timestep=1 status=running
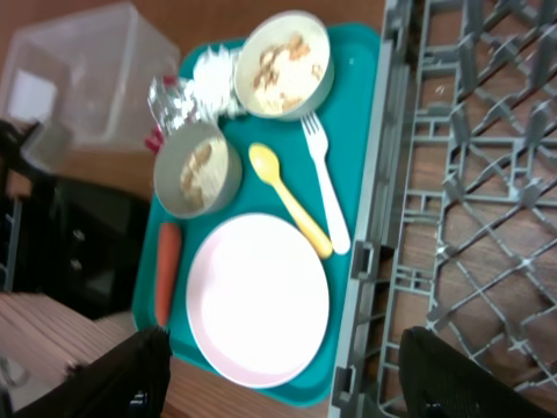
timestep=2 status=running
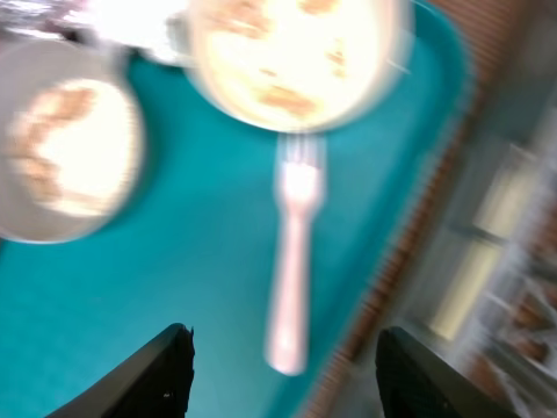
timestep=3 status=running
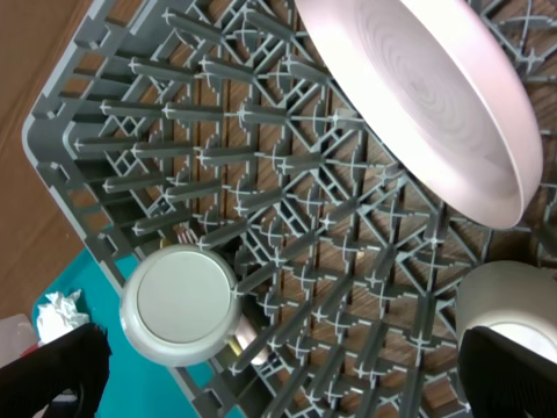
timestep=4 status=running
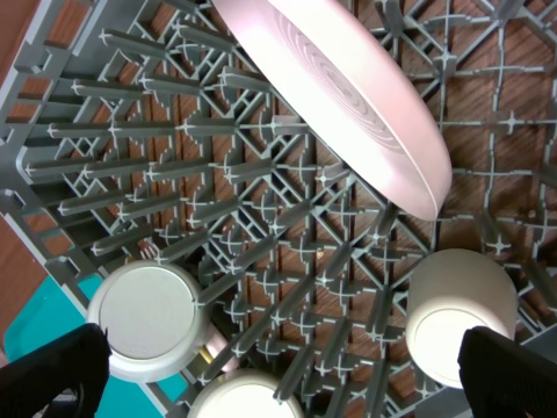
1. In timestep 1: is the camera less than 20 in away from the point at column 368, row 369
yes
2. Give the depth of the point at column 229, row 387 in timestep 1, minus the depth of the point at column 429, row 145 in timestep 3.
6.2 in
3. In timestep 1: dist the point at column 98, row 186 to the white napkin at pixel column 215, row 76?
10.6 in
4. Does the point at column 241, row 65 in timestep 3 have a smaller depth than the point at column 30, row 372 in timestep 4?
no
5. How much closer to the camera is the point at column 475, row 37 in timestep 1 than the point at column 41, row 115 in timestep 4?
2.1 in
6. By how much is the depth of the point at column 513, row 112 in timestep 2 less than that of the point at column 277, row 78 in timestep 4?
4.4 in
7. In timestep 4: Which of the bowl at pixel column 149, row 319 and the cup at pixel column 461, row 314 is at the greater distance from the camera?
the bowl
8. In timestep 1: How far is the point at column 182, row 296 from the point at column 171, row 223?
3.8 in
